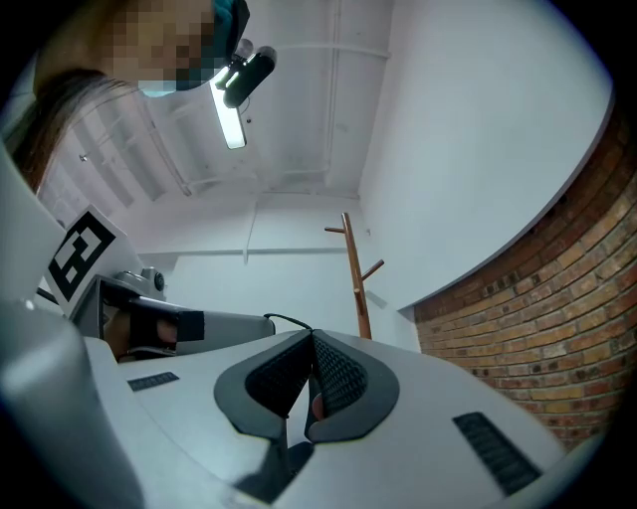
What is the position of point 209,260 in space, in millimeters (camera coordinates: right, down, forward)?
(-1213, 84, 1474)

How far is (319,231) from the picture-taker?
1.69 metres

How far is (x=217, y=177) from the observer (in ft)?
6.06

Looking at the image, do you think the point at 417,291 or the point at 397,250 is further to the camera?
the point at 397,250

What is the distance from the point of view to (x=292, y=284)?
4.484 feet

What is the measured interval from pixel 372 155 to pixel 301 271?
1.51m

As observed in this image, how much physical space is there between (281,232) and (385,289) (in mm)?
1235

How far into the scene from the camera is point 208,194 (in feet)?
6.77

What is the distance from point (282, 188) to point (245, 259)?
122.5 cm

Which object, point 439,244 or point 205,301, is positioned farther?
point 205,301

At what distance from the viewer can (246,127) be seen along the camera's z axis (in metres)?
1.43

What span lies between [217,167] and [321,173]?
1.59 m

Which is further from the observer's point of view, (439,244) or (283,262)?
(283,262)

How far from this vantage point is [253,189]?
2083 mm

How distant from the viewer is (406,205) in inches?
39.21

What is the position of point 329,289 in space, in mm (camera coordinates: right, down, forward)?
(107, 330, 1341)

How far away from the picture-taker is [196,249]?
1.53 m

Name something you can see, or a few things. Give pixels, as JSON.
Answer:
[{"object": "thin black strap", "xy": [289, 319]}]
